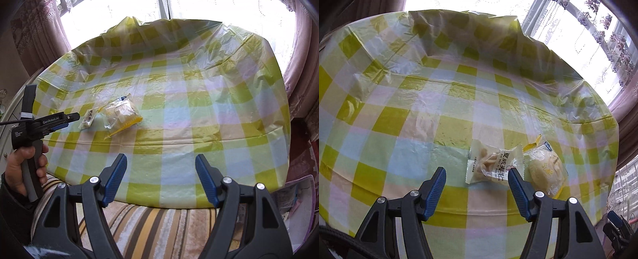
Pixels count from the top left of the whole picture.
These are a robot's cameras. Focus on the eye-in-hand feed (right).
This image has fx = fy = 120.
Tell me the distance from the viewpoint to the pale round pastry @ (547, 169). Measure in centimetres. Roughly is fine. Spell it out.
Sixteen centimetres
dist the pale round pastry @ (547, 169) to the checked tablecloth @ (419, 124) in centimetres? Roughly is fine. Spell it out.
Twenty-one centimetres
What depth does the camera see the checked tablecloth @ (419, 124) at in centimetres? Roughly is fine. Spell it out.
Eighteen centimetres
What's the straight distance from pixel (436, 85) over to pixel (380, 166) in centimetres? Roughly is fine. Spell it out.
Twenty centimetres
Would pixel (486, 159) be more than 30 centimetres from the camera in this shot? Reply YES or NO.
NO
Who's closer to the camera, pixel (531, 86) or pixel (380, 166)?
Pixel (380, 166)
